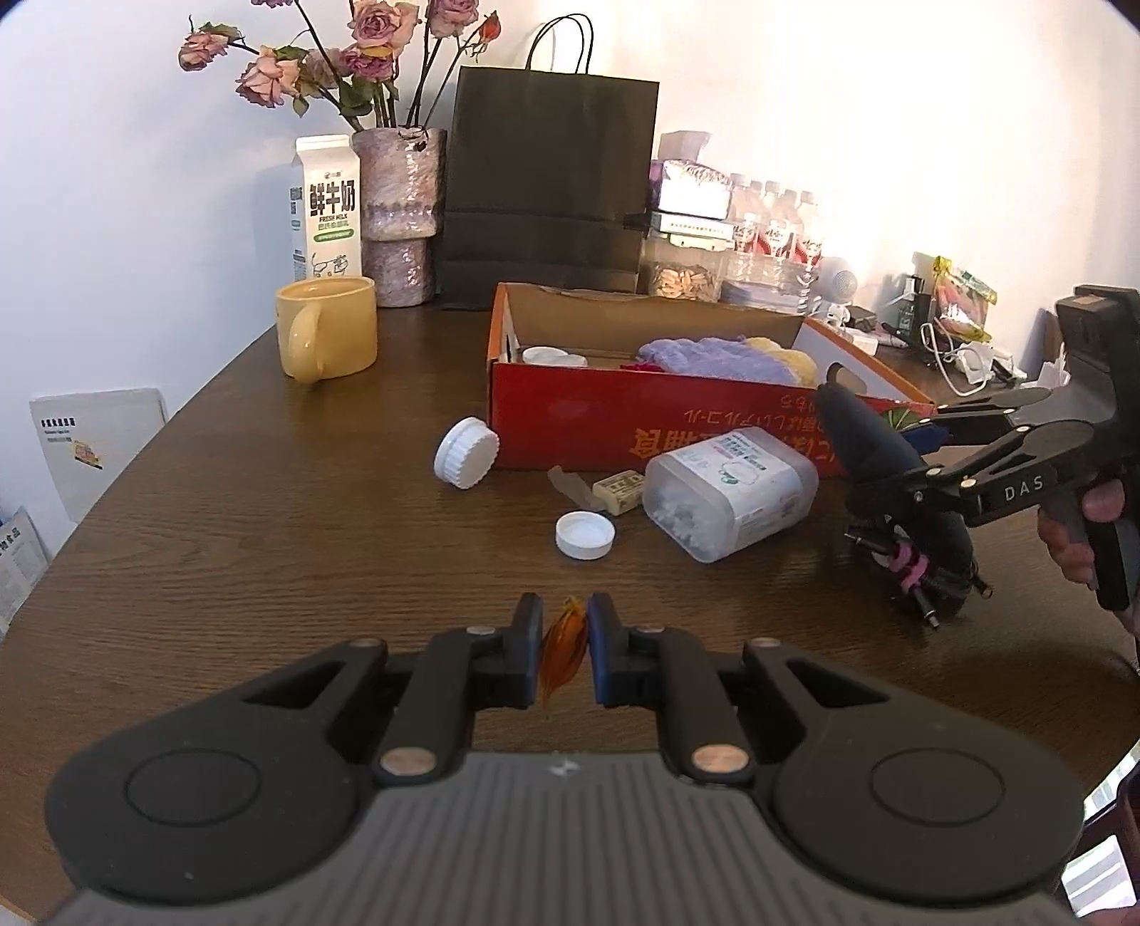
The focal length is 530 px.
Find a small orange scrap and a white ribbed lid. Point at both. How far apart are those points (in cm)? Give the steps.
Small orange scrap: at (563, 644), depth ≈ 12.9 cm
White ribbed lid: at (464, 458), depth ≈ 28.9 cm
Difference in the image plane ≈ 7.6 cm
Depth difference = 28.9 - 12.9 = 16.0 cm
Total distance = sqrt(difference in the image plane^2 + depth difference^2) = sqrt(7.6^2 + 16.0^2) = 17.7 cm
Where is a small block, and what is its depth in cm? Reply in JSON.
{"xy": [619, 490], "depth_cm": 30.4}
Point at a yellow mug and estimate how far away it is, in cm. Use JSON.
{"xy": [326, 316], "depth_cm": 40.4}
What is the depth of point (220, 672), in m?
0.18
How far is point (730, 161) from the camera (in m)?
0.69
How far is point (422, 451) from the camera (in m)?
0.35
